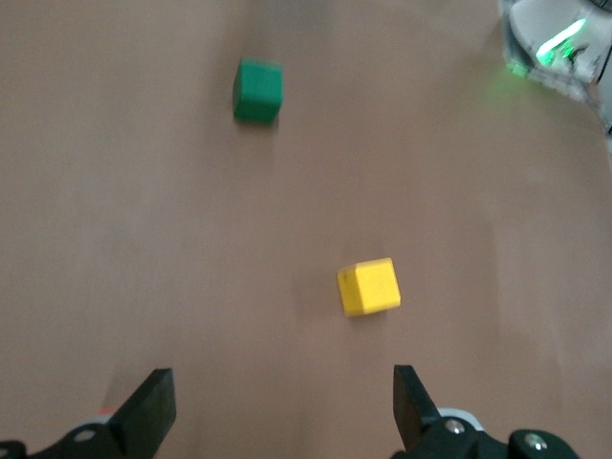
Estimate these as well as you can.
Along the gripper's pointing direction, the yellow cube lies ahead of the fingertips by 25.3 centimeters.
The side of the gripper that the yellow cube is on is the right.
